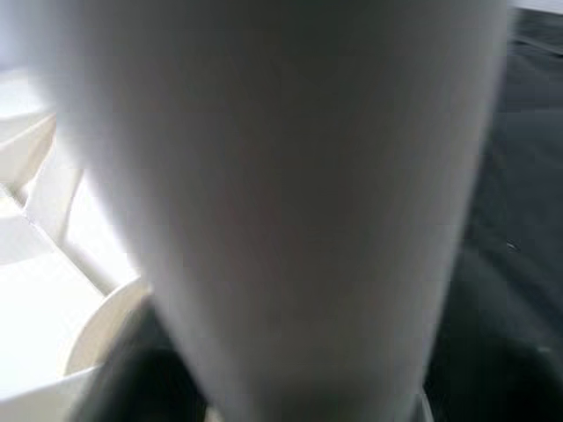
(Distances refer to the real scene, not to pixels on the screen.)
From pixel 232,266 to pixel 361,34 it is 2.3 inches.
Of pixel 230,110 and pixel 143,91, the one farther from the camera is pixel 143,91.
As far as I can tell, pixel 291,57 is 3.8 inches from the camera.
From the lens, pixel 361,34 is about 3.1 inches away.
The distance separating pixel 230,110 and pixel 316,149 is roughly 1.0 inches.
Going straight from pixel 291,57 to pixel 143,91 covers 1.9 inches.
The camera is separated from pixel 233,69 by 3.1 inches.
